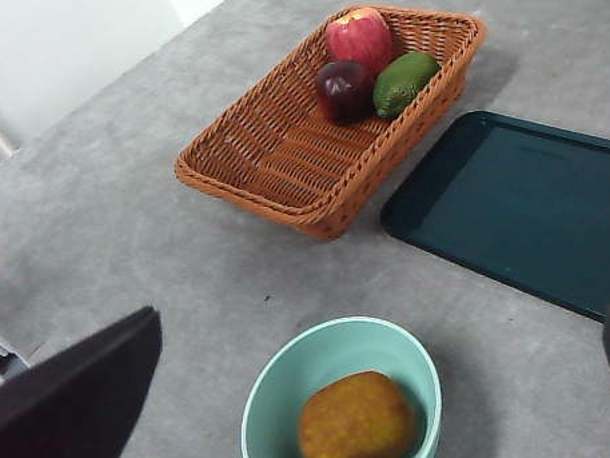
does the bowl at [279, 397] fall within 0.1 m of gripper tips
no
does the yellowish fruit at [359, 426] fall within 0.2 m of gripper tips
no
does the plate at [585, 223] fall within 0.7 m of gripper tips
yes
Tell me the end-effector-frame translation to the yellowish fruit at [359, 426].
left 0.013 m, down 0.184 m, forward 0.167 m
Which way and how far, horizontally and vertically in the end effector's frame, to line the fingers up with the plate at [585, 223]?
right 0.154 m, down 0.124 m
